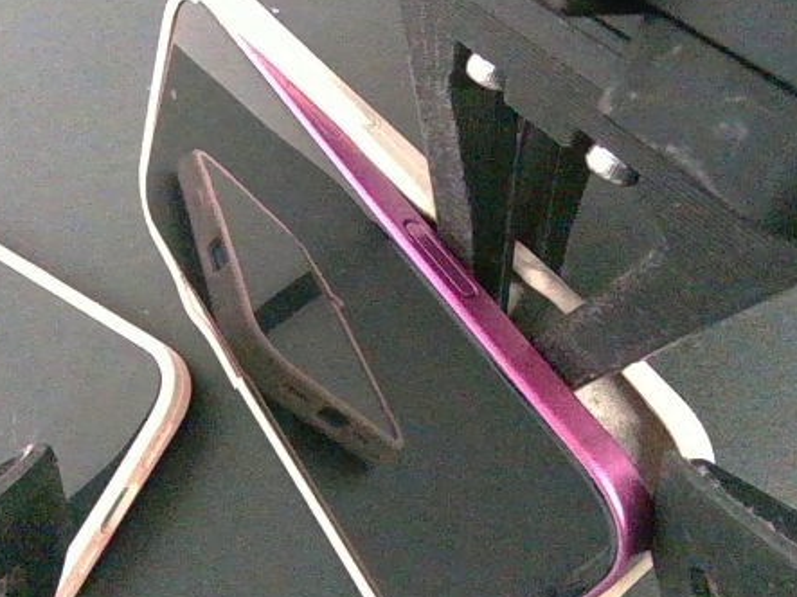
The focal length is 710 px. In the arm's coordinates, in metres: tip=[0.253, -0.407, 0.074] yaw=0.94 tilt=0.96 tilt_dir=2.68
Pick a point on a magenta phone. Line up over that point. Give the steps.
Magenta phone: at (484, 540)
Going straight down, the gripper lands at: (412, 533)
Error right in the picture ~ 0.014 m
Error up in the picture ~ -0.002 m
Picture right, in the arm's axes = (cos(yaw), sin(yaw)) = (cos(0.94), sin(0.94)) = (0.590, 0.808)
Picture up, in the arm's axes = (-sin(yaw), cos(yaw)) = (-0.808, 0.590)
Move = error right * picture right + error up * picture up = 0.014 * (0.590, 0.808) + (-0.002) * (-0.808, 0.590) = (0.010, 0.010) m
New position = tip + move = (0.253, -0.407) + (0.010, 0.010) = (0.263, -0.397) m
Length of the move = sqrt(0.010**2 + 0.010**2) = 0.014 m
Already lined up (within 0.02 m)? 0.014 < 0.02, so yes
